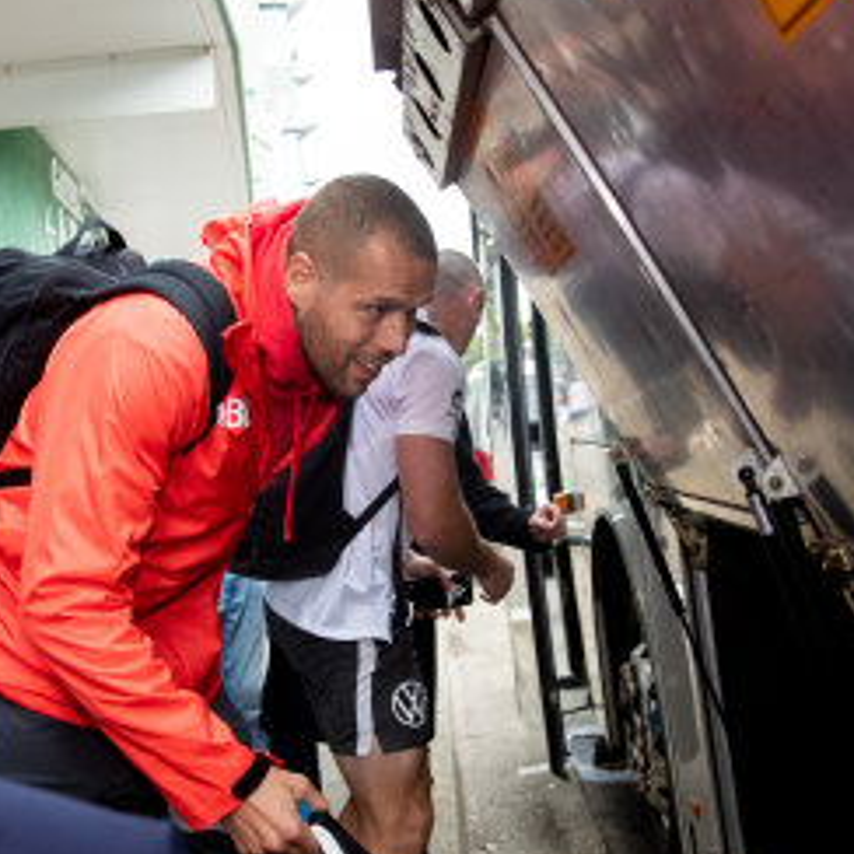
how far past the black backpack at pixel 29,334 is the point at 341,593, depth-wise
0.5 m.
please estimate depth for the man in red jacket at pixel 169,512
Looks like 1.6 m.
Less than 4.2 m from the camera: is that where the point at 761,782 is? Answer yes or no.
Yes
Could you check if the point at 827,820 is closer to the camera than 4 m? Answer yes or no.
Yes
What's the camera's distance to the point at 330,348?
1.7 m or so.
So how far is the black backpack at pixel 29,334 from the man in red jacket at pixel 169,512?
~0.3 m
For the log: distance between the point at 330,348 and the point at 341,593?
roughly 0.6 m
